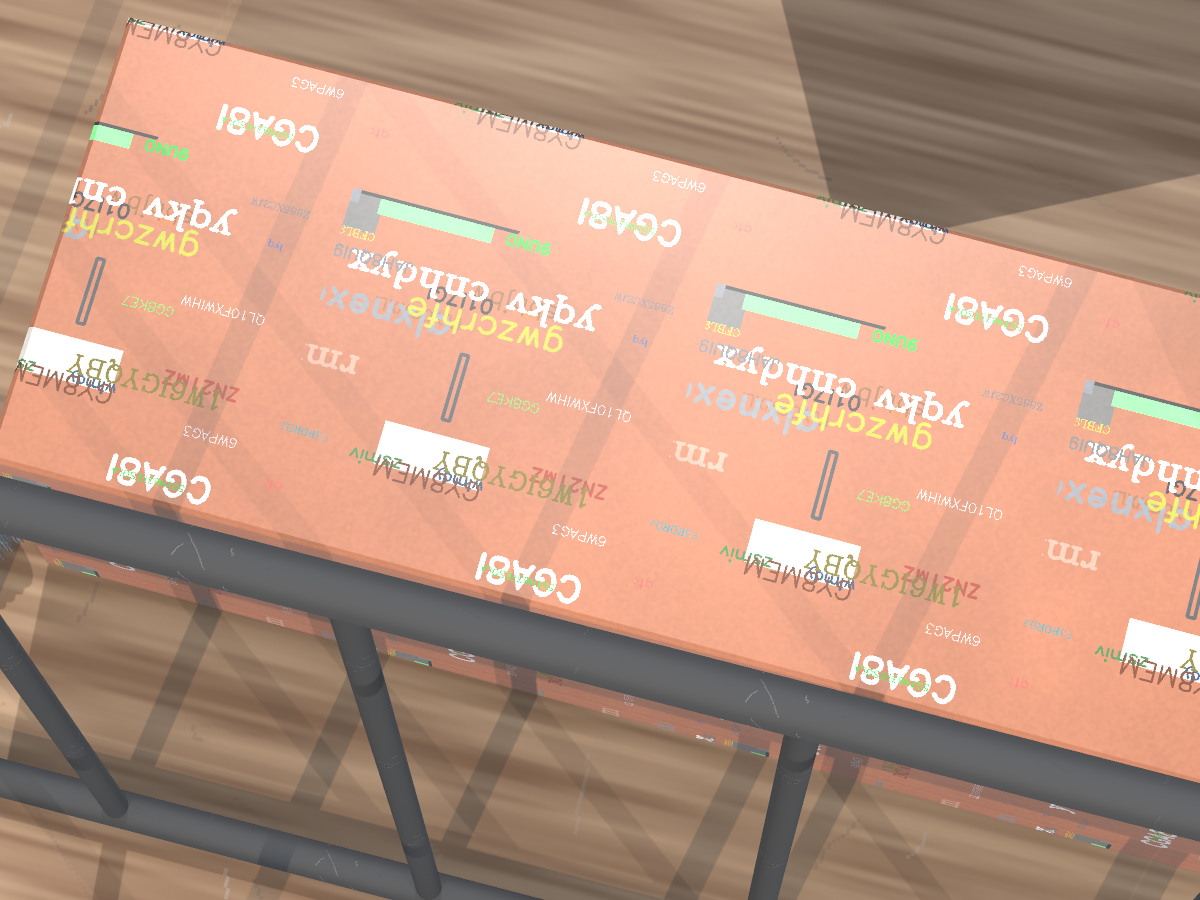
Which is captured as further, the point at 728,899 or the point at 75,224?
the point at 728,899

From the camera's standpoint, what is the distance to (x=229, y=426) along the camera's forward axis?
0.586 metres

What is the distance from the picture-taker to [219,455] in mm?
585

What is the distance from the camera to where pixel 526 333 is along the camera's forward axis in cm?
58.9

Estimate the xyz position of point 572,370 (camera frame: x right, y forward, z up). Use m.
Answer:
(-0.004, 0.588, 0.011)

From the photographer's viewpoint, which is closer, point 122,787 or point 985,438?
point 985,438

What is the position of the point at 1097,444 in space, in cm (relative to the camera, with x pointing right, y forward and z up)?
(7.1, 58.5, 0.1)

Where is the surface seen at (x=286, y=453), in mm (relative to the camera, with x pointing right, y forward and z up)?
(-45, 585, -1)

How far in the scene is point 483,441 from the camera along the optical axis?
58.5cm

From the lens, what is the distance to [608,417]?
586 millimetres

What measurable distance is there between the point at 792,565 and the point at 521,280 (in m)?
0.058

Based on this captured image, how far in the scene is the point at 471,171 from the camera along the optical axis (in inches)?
23.45

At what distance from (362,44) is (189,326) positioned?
0.098 metres

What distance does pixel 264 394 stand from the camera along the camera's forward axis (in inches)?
23.12

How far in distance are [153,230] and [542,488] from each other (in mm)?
69

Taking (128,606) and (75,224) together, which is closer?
(75,224)

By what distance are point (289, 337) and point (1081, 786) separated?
0.661ft

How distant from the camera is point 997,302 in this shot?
1.937 ft

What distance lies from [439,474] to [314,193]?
46 millimetres

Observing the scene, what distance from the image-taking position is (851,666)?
0.577 meters

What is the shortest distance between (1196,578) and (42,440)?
0.166 m
